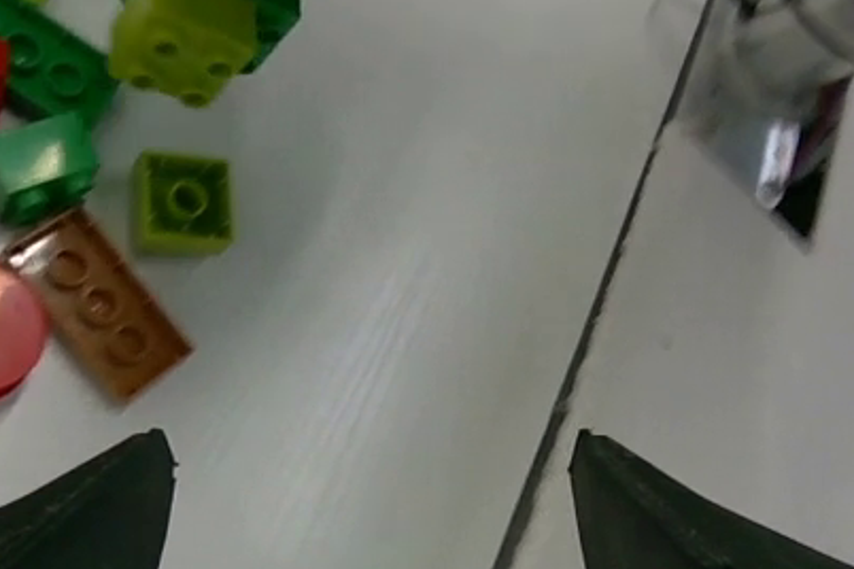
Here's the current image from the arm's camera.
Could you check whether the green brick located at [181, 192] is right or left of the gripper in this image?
left

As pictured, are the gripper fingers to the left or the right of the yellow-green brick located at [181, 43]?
right

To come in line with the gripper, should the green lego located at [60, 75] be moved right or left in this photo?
right

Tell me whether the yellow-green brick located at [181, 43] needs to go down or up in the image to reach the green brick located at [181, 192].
down

